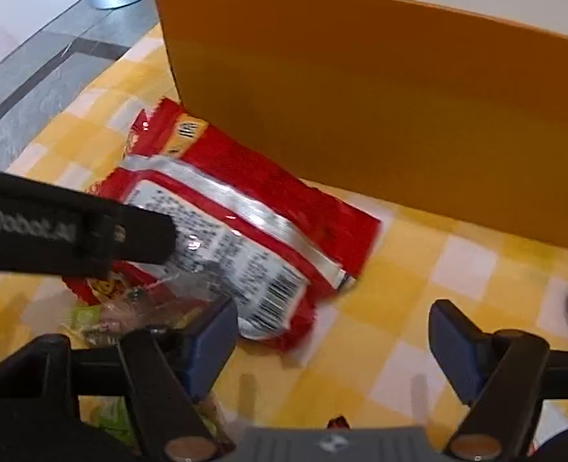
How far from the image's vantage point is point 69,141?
30.8cm

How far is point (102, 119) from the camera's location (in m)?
0.32

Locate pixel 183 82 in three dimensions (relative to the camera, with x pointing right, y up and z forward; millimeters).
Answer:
(-54, 76, 244)

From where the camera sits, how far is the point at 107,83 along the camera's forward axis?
34.0 centimetres

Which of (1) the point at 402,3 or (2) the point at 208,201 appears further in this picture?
(2) the point at 208,201

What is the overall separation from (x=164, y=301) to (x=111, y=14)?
52.94 inches

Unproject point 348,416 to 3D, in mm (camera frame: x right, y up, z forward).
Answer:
(25, -78, 192)

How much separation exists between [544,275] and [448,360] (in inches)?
5.39

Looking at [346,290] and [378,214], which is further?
[378,214]

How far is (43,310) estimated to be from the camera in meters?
0.23

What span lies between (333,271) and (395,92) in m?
0.08

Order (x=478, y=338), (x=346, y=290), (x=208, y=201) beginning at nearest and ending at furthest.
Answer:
(x=478, y=338), (x=208, y=201), (x=346, y=290)

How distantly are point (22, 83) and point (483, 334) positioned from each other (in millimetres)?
1317

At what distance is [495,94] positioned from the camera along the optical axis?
0.17m

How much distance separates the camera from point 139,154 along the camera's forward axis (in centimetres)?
21.7

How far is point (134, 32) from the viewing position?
1.18 m

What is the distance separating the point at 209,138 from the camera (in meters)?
0.22
